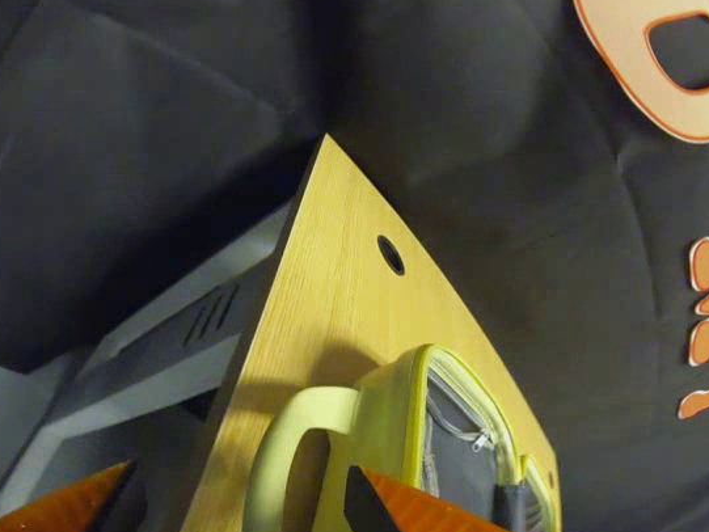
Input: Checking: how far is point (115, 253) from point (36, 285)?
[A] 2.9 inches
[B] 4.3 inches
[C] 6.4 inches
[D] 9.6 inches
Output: [C] 6.4 inches
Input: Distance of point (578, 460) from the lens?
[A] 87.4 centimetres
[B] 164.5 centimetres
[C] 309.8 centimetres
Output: [A] 87.4 centimetres
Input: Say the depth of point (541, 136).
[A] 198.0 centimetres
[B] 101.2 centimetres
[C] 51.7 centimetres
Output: [C] 51.7 centimetres
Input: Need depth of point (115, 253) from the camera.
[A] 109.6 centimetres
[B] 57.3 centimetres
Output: [B] 57.3 centimetres
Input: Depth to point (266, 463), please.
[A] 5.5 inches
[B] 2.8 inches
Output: [A] 5.5 inches
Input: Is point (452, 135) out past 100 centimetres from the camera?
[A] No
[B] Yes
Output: [A] No
